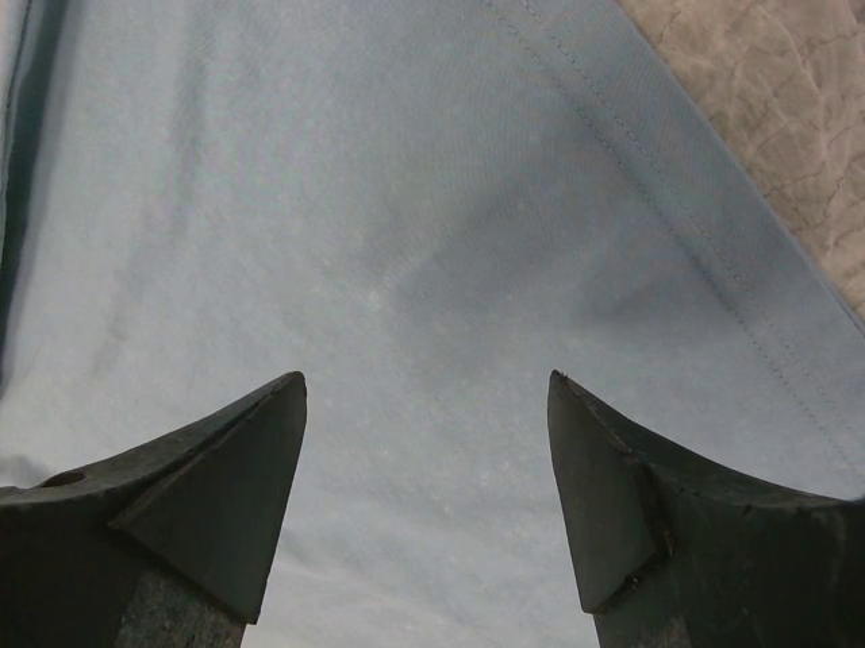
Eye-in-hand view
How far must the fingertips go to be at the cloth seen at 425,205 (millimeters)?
58
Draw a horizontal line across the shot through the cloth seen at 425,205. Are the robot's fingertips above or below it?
below
